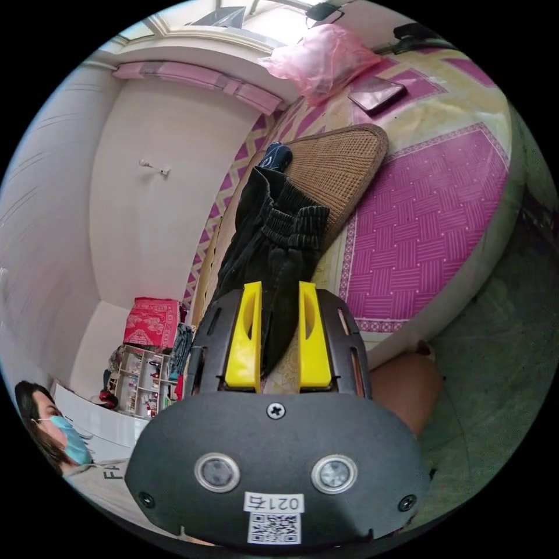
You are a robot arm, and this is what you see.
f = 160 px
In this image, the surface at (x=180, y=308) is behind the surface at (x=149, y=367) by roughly 0.73 m.
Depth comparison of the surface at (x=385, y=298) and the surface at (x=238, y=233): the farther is the surface at (x=238, y=233).
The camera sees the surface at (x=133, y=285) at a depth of 2.28 m.
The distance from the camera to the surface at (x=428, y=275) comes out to 0.10 m.
